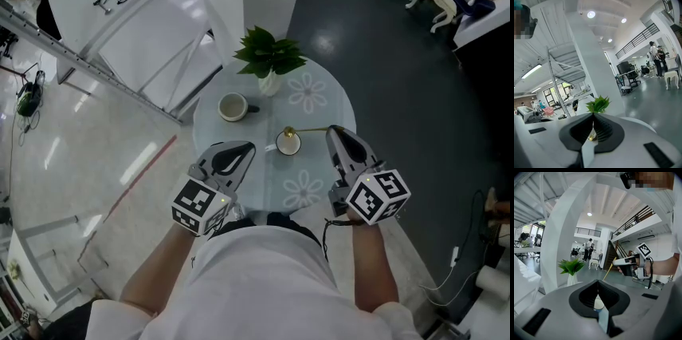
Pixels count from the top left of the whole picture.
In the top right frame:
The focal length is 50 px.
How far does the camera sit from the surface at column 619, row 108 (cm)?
55.3 cm.
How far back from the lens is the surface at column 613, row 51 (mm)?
6004 mm.
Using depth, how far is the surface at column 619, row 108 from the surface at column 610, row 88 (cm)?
25.8 cm.
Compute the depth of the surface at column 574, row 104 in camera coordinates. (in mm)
2269 mm.
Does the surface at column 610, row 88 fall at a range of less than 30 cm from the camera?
No.
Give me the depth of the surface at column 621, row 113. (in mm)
562 mm.
